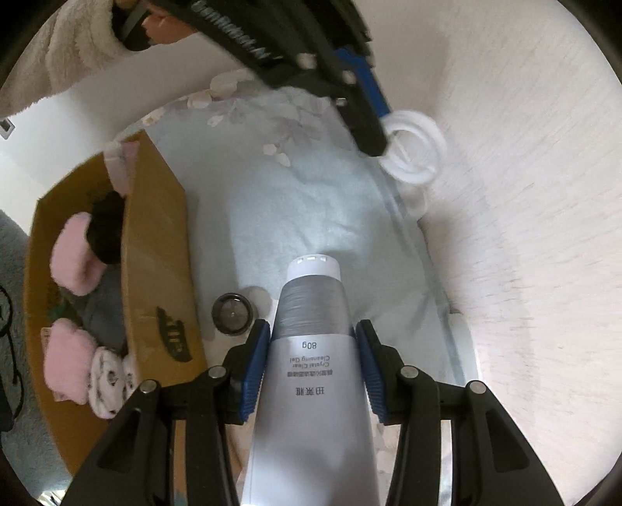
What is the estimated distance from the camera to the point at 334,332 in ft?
0.34

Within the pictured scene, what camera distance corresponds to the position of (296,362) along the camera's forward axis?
9.1cm

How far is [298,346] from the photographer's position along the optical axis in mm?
97

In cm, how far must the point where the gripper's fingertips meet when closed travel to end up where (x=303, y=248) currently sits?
13.0

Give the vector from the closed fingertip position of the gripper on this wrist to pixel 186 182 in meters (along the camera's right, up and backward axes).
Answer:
(-0.160, 0.138, -0.134)

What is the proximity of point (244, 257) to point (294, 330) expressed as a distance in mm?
156

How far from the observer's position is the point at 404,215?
0.27 meters

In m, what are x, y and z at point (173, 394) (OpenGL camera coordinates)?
(-0.047, -0.046, -0.064)

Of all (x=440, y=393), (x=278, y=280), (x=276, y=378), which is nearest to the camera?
(x=440, y=393)

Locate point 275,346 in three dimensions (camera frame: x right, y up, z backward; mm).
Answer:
(-16, -38, -103)

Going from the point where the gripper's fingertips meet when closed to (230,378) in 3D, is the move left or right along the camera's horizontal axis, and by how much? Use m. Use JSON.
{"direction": "left", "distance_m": 0.028}

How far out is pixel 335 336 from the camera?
10.2cm

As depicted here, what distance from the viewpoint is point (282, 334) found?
10.6cm

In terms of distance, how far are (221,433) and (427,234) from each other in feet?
0.92

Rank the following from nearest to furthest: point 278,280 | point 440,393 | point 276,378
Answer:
point 440,393 < point 276,378 < point 278,280

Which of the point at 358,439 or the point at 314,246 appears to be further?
the point at 314,246

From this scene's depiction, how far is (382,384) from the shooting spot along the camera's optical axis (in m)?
0.07

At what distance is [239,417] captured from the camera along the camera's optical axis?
2.36 inches

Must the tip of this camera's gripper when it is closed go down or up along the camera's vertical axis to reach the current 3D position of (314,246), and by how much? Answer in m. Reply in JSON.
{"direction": "up", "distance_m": 0.053}

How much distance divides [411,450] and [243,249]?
0.23m

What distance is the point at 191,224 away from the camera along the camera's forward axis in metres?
0.25

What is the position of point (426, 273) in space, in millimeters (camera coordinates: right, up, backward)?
(134, -12, -253)

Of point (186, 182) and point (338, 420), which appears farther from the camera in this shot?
point (186, 182)

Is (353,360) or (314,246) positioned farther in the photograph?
(314,246)

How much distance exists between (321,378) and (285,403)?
0.02 meters
